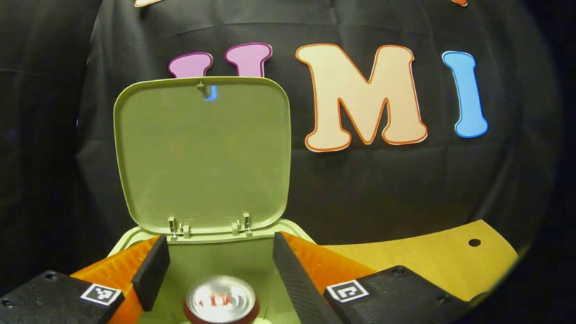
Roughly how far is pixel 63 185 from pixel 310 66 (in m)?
0.829

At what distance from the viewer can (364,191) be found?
589 millimetres

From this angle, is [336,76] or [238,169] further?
[336,76]

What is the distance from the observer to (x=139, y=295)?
69mm

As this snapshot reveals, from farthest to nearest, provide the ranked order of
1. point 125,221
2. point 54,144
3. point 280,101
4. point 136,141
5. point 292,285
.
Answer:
1. point 125,221
2. point 54,144
3. point 280,101
4. point 136,141
5. point 292,285

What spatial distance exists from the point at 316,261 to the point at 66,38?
848 millimetres

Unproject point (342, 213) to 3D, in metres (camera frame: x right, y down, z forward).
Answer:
(0.156, 0.160, 0.607)

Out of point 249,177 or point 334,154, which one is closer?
point 249,177

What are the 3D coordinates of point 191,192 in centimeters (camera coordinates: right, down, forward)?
(-10.5, 4.0, 23.5)

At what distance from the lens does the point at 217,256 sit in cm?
25.6

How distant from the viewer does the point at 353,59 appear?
521 millimetres

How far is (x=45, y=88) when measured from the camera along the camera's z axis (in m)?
0.320

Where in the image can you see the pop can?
[222,303]

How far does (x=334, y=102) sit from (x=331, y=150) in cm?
13.2

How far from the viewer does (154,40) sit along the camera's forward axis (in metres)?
0.510

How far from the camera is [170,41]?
51.3 centimetres

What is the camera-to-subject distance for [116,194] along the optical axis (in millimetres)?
592

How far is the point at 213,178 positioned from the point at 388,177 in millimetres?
492
